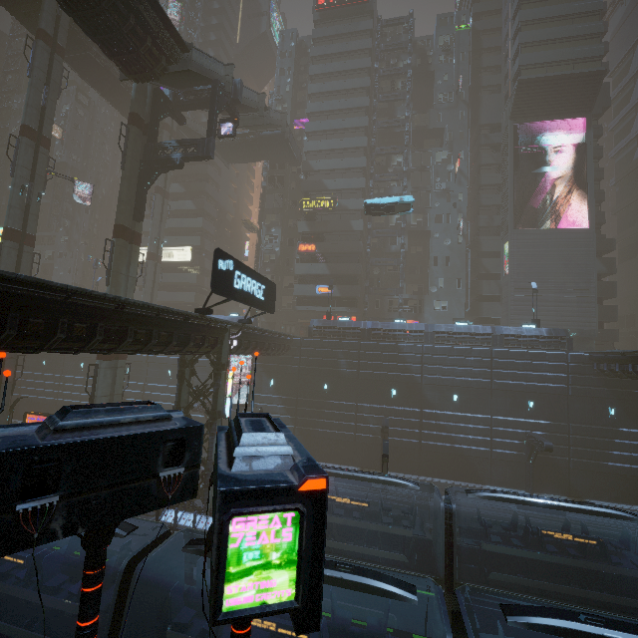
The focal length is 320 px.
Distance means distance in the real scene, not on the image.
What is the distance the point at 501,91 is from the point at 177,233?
53.2 metres

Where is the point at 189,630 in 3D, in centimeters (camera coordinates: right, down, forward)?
(-338, 815, 834)

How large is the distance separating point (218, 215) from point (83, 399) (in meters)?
34.1

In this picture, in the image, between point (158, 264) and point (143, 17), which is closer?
point (143, 17)

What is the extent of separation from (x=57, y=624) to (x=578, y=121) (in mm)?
64347

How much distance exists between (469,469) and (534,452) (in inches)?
215

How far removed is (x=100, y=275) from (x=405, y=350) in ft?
208

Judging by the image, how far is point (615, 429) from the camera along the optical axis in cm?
2625

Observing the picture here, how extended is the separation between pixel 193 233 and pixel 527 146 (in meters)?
59.6

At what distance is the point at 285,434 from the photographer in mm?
4977

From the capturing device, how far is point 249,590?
3.10 m

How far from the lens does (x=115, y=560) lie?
33.9 feet

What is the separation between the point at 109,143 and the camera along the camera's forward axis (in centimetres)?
6644

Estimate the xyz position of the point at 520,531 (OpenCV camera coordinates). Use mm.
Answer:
(12963, 13667, 20484)

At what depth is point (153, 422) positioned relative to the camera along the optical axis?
16.8 feet

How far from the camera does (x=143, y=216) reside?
24.8m

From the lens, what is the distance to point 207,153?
24.2m

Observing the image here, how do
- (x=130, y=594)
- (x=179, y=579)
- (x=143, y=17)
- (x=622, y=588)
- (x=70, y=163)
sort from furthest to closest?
1. (x=70, y=163)
2. (x=143, y=17)
3. (x=622, y=588)
4. (x=179, y=579)
5. (x=130, y=594)

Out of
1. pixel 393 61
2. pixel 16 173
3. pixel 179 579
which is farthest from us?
pixel 393 61

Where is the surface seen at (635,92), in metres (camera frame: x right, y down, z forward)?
(58.26, -41.75, 58.72)

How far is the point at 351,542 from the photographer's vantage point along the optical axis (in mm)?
15672

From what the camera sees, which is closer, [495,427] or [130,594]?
[130,594]

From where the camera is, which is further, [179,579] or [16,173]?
[16,173]
